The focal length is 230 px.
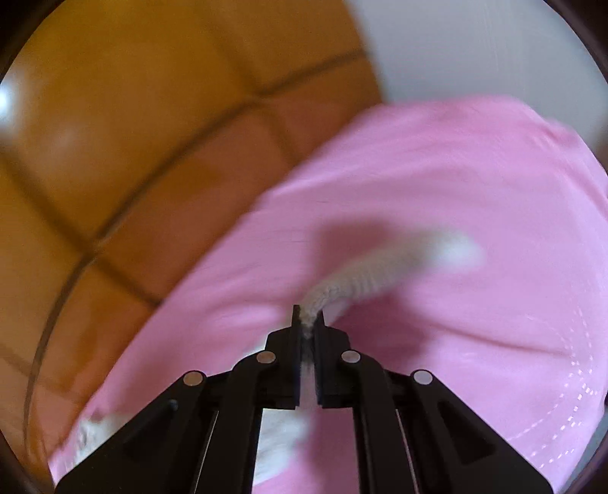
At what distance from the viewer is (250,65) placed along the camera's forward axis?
0.970ft

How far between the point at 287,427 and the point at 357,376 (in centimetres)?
12.0

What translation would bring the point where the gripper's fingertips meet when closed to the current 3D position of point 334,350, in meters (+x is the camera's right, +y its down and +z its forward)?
(0.011, 0.000, -0.046)

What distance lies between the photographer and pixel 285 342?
0.090m

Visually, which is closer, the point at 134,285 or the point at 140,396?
the point at 140,396

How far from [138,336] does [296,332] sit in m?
0.348

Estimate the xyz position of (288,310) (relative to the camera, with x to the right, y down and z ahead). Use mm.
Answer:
(-13, 53, 216)

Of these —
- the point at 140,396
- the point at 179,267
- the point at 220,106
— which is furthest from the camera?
the point at 179,267

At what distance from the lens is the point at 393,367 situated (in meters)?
0.143

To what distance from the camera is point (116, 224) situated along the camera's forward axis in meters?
0.274

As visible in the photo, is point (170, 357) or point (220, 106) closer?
point (170, 357)

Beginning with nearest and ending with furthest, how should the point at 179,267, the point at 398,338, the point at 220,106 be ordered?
the point at 398,338
the point at 220,106
the point at 179,267

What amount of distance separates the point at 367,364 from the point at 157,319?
0.341m

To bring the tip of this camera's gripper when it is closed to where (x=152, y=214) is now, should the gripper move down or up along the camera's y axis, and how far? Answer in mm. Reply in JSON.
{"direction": "up", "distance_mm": 100}

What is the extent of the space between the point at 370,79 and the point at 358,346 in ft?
2.118

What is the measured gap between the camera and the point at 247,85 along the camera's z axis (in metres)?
0.315

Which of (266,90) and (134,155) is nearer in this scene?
(134,155)

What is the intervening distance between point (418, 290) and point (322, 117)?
43.7 cm

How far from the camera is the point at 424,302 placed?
15.8cm

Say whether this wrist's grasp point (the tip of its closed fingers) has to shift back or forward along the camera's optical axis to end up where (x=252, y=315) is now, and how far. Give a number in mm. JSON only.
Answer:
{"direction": "forward", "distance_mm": 100}

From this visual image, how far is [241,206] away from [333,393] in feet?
1.313

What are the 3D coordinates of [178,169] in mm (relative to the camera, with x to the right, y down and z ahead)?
(-193, -133, 313)

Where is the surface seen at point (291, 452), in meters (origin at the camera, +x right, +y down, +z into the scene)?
(-0.008, 0.143, 0.124)

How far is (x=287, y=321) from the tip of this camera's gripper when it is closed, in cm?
8.4

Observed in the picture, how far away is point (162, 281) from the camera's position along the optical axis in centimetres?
36.4

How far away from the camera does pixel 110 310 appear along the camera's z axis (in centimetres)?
30.6

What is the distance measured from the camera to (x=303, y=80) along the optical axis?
1.230 feet
